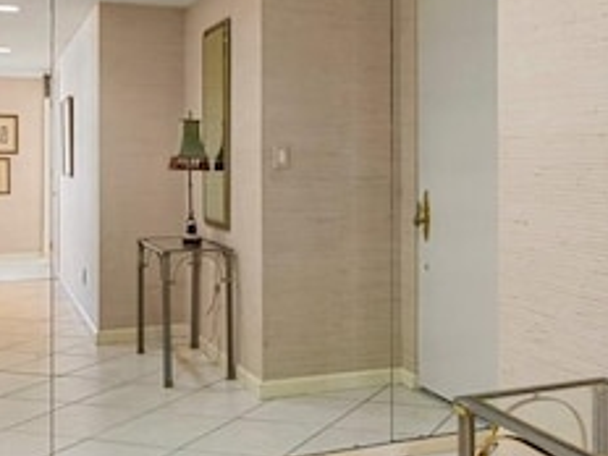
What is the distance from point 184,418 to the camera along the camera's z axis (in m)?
3.62

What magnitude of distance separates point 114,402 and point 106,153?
3.16ft

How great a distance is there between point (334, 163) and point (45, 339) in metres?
1.35

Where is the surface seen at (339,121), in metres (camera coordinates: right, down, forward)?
(0.16, -0.47, 3.85)

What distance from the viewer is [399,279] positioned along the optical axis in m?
3.96

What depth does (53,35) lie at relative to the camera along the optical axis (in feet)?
11.3

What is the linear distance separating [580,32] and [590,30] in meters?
0.04

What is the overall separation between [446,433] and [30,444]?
1741mm

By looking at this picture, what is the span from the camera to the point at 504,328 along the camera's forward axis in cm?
251

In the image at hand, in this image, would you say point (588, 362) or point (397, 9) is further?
point (397, 9)

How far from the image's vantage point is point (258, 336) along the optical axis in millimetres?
3721

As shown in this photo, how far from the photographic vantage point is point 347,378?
392 cm

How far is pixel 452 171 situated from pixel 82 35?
1.64 meters

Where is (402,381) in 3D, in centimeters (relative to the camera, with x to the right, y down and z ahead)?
(45, 69, 398)

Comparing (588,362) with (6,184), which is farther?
(6,184)

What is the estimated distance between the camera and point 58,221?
3.54m

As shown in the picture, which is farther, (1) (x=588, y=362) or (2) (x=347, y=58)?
(2) (x=347, y=58)

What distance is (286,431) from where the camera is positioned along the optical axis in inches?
148

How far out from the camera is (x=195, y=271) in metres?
3.55

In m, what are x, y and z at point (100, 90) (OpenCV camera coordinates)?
(-0.76, -0.53, 3.43)

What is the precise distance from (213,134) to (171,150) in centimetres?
18
